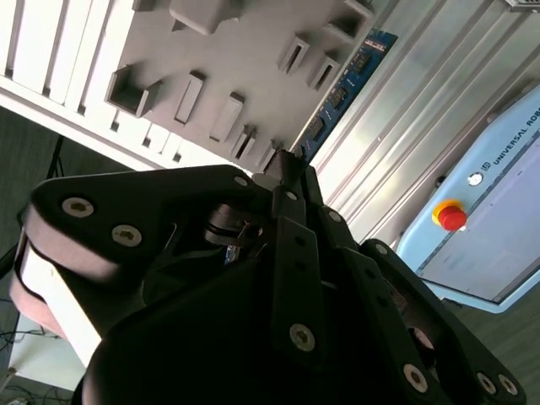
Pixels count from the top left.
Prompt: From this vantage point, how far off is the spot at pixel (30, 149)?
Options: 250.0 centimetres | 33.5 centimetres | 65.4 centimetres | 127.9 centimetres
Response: 127.9 centimetres

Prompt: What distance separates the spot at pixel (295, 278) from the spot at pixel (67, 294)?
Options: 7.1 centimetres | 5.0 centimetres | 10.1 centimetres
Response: 5.0 centimetres

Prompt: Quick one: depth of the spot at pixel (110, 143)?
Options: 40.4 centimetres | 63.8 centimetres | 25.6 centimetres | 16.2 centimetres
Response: 40.4 centimetres

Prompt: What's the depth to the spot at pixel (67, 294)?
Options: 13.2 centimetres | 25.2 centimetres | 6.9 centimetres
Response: 6.9 centimetres

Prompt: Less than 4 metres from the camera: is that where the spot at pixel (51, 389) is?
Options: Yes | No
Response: Yes

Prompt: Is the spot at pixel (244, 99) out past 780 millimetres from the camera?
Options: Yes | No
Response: No

